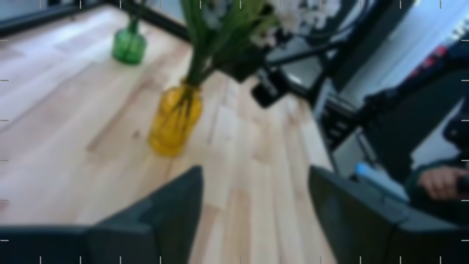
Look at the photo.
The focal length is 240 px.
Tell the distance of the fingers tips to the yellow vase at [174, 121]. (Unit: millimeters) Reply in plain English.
Distance from the claw tips to the yellow vase at [174, 121] is estimated at 252 mm.
